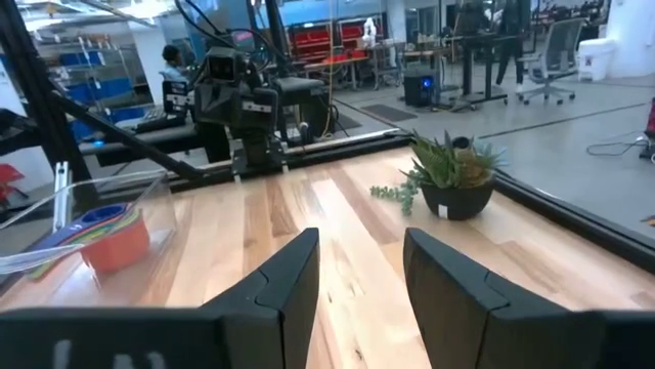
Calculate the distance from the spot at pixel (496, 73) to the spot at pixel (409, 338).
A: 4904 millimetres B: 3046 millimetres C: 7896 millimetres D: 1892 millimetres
A: 4904 millimetres
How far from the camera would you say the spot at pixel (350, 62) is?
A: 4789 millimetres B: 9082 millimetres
A: 4789 millimetres
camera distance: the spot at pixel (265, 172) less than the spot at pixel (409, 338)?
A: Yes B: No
B: No
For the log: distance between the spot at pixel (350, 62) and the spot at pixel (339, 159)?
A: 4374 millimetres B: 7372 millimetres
A: 4374 millimetres
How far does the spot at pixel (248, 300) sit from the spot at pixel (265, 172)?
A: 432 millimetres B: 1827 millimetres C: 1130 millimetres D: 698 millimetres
D: 698 millimetres
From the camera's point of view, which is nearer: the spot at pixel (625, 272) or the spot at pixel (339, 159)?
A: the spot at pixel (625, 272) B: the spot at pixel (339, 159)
A: the spot at pixel (625, 272)
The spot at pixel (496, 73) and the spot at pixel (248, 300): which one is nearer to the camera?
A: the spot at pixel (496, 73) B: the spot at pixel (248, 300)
B: the spot at pixel (248, 300)
